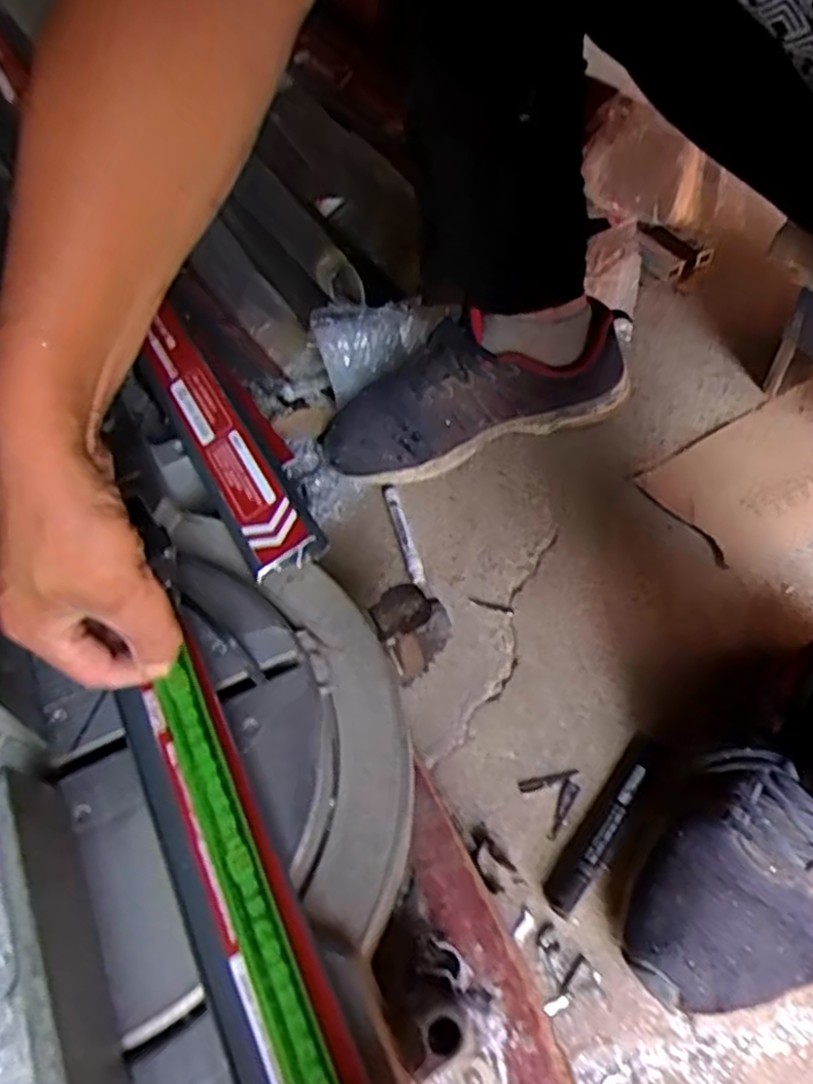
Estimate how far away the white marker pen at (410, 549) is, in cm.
62.0
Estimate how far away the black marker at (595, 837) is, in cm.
48.1
